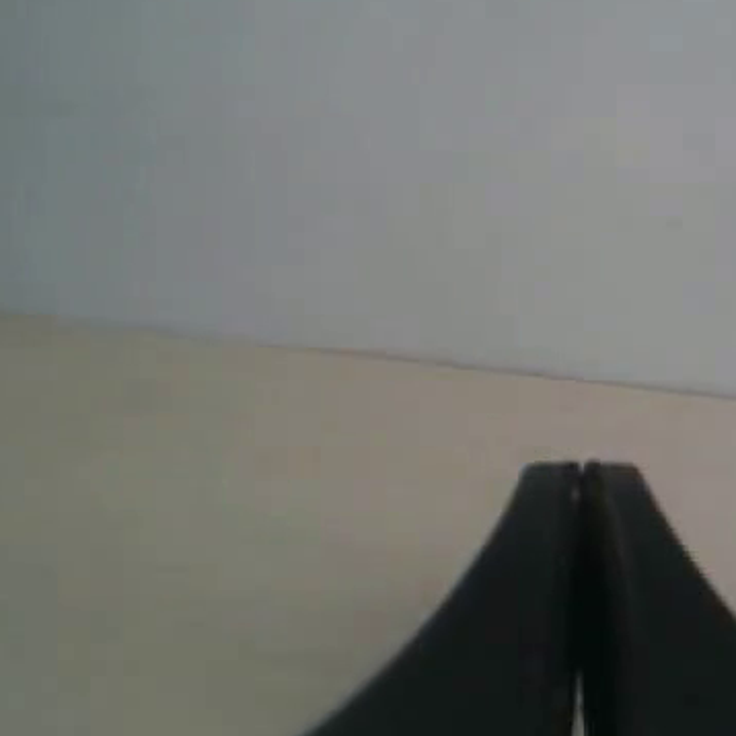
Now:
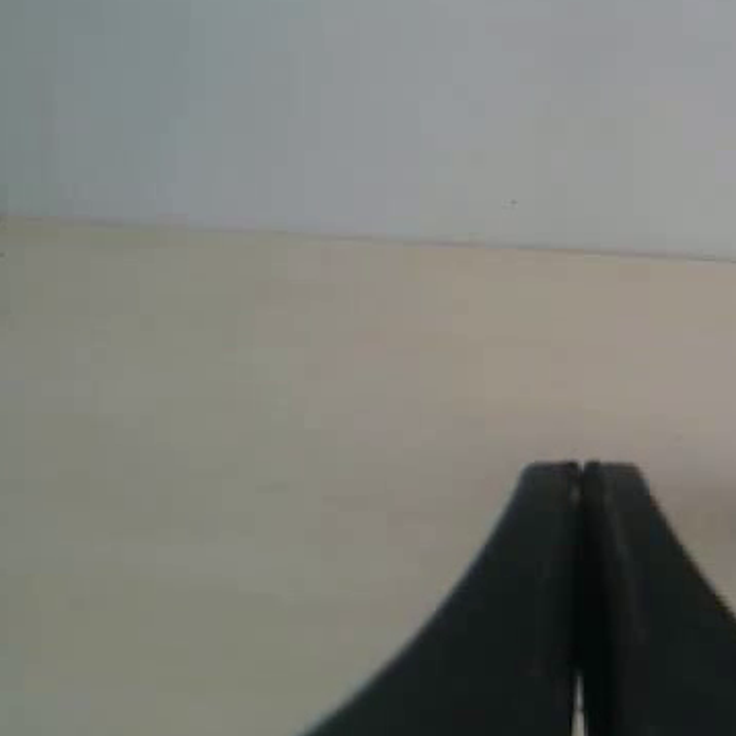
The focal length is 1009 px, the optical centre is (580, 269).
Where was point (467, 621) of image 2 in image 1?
on the gripper
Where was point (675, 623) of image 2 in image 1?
on the gripper
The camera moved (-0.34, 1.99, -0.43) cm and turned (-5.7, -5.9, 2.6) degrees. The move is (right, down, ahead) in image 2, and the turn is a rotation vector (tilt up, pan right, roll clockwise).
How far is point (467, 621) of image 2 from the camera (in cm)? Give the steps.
Match in image 1: it moves with the camera, so can't triangulate
Estimated depth ≈ 7.7 cm
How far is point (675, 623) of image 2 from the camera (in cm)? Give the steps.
Match in image 1: it moves with the camera, so can't triangulate
Estimated depth ≈ 7.8 cm
